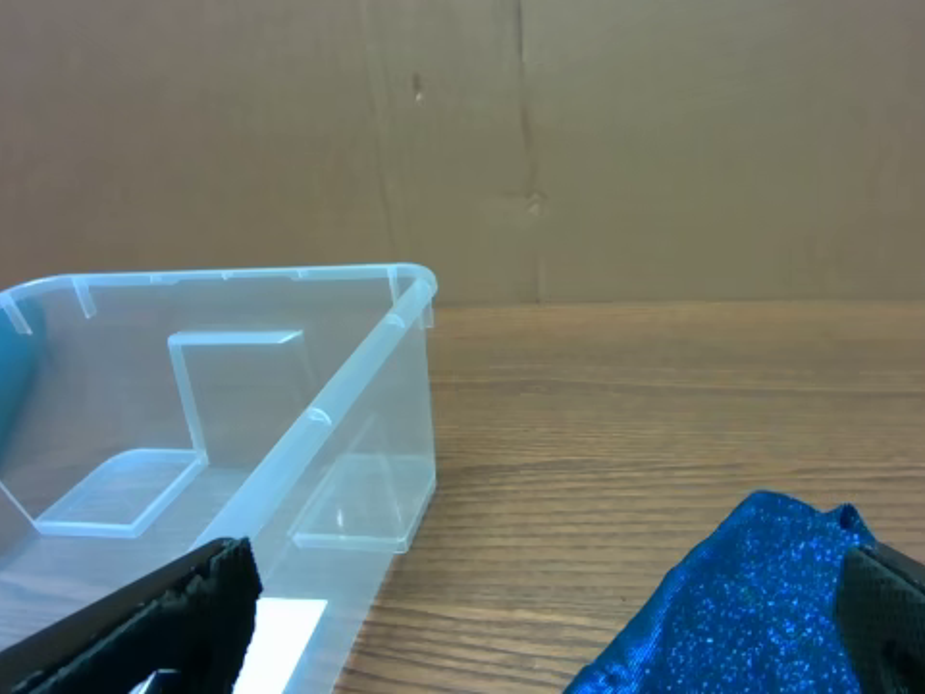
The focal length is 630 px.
Measured sideways from the fingers, the position of the container at [180, 407] is 24.3cm to the left.
Along the tool axis, the container at [180, 407] sits beyond the tool tip by 28.2cm.
